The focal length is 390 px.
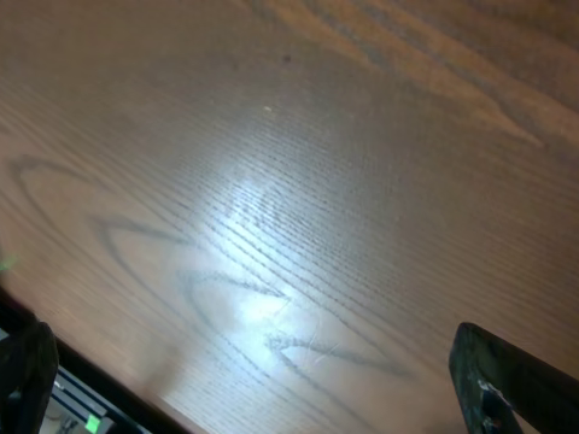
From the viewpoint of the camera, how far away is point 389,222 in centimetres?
27.9

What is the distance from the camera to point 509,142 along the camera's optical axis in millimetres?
247

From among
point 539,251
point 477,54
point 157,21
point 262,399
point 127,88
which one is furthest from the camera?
point 262,399

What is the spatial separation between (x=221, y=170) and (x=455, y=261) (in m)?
0.178

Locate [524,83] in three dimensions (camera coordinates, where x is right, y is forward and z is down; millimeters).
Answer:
(133, 237, -76)

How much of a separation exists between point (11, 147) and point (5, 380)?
1.196 feet

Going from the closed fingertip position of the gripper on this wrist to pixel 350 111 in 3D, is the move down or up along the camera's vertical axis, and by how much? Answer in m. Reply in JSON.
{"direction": "up", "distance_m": 0.104}

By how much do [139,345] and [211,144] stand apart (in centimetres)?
22.1

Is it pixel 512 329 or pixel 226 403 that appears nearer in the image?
pixel 512 329

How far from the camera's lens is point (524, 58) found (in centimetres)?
23.3

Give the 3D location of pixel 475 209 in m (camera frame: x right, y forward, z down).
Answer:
(0.118, 0.262, -0.005)

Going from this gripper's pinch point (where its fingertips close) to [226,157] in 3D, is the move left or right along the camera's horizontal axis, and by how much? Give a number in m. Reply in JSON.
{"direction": "left", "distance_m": 0.039}

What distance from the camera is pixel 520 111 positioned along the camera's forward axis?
9.48 inches

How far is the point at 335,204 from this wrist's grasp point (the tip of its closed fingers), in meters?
0.200

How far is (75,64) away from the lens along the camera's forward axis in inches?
12.12

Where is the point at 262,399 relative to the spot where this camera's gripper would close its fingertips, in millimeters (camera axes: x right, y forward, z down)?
(-15, 259, 131)

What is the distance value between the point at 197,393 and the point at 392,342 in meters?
0.197

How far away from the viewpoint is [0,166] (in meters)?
0.363

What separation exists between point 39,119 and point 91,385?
0.274 metres

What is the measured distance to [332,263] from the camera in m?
0.299

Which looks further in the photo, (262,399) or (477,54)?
(262,399)

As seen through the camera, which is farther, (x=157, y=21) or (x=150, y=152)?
(x=150, y=152)

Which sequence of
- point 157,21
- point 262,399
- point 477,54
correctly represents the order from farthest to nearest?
1. point 262,399
2. point 157,21
3. point 477,54

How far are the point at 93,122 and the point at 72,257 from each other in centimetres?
14.0

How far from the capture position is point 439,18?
0.778 ft

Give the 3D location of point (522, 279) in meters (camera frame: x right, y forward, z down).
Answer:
(0.149, 0.267, 0.040)

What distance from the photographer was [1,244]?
393mm
